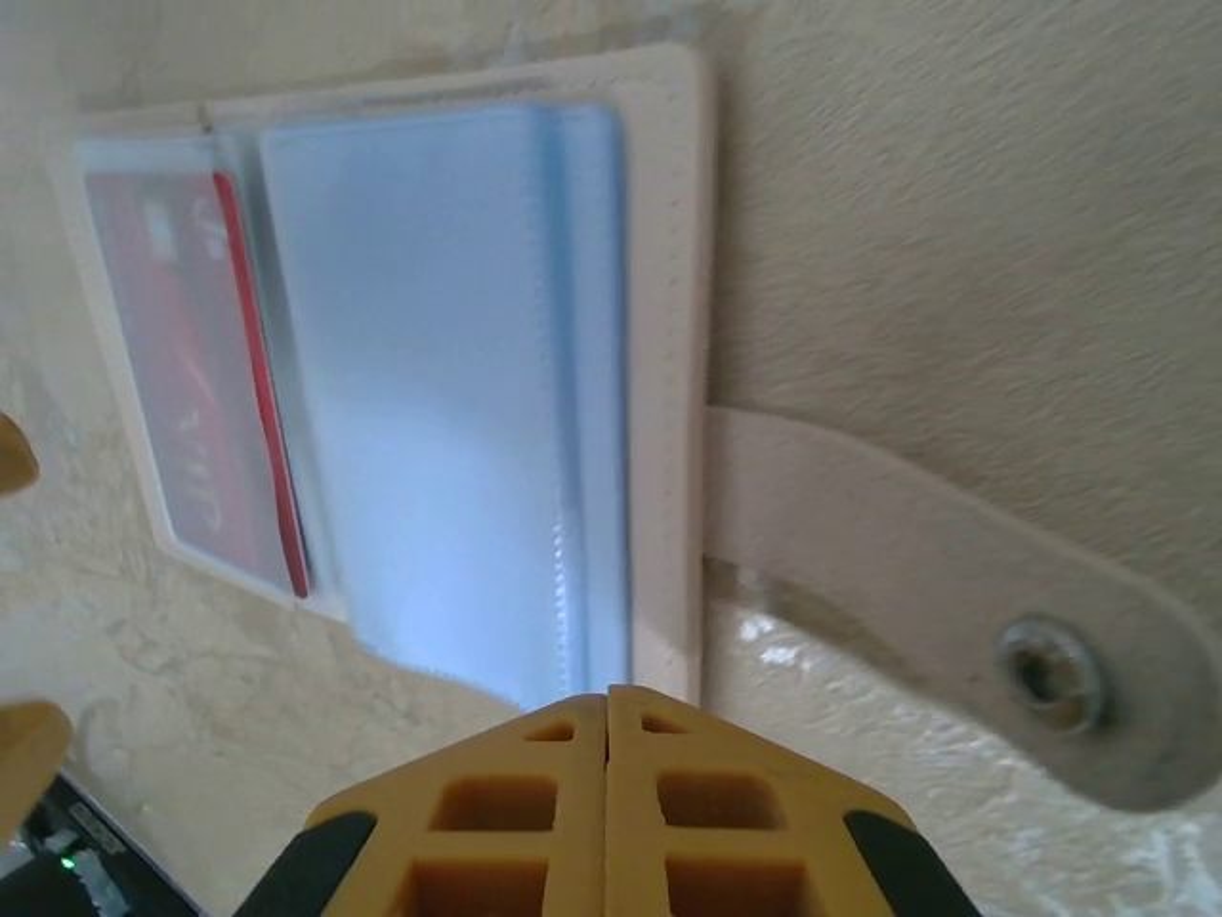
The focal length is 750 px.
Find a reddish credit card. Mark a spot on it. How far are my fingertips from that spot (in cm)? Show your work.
Where the fingertips would meet: pixel (612, 725), depth ≈ 9.4 cm
Reddish credit card: pixel (167, 224), depth ≈ 14.6 cm
Forward = object depth - fingertip depth = 14.6 - 9.4 = 5.2 cm
Right of the fingertips ≈ -8.7 cm
Down from the fingertips ≈ -7.9 cm
Total distance = √(forward² + right² + down²) = √(5.2² + (-8.7)² + (-7.9)²) = 12.9 cm
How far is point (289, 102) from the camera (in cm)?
12.6
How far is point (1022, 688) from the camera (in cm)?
8.7
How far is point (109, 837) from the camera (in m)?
0.36
